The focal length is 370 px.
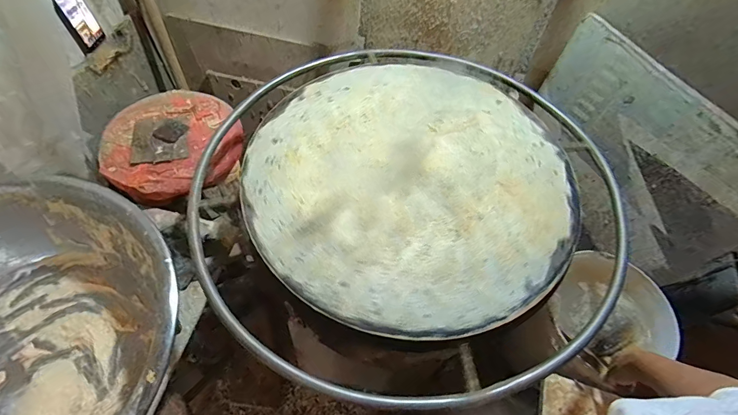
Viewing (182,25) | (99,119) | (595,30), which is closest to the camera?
(595,30)

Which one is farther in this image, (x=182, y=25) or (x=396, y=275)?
(x=182, y=25)

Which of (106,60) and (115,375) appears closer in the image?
(115,375)

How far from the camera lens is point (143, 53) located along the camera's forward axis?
3.870ft

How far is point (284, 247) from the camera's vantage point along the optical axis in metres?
0.629

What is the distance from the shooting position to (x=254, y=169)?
0.716 meters

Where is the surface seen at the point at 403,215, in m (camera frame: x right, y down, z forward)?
(0.062, 0.015, 0.669)

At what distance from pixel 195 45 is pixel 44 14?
1.327 ft

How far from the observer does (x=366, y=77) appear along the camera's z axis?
34.29 inches

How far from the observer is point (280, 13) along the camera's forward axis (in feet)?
3.611

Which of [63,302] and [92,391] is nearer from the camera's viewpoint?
[92,391]

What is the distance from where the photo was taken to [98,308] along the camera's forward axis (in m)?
0.759

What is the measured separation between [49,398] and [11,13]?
764 mm

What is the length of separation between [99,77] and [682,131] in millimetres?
1438

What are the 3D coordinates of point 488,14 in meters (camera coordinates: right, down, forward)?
(0.308, -0.496, 0.967)

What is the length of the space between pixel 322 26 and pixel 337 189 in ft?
2.089

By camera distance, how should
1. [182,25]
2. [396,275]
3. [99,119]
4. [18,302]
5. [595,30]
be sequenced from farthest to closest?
[182,25], [99,119], [595,30], [18,302], [396,275]

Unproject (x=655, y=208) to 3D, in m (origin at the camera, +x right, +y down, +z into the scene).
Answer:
(0.687, 0.003, 0.879)

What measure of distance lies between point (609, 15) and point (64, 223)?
4.444 ft

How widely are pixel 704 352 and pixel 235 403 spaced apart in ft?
4.753

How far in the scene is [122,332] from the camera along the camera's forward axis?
2.417 ft

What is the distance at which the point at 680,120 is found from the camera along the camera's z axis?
2.558ft

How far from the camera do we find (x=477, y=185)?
71.3cm
